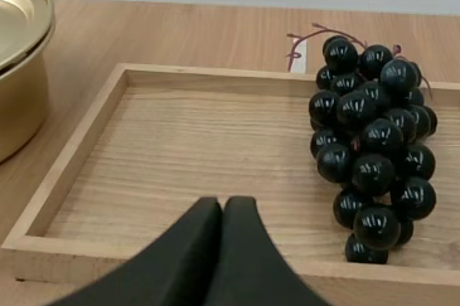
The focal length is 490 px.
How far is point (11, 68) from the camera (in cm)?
26.8
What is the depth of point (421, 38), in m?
0.438
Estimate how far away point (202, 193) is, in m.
0.275
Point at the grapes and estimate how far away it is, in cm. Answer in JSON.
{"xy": [371, 142], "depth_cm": 24.0}
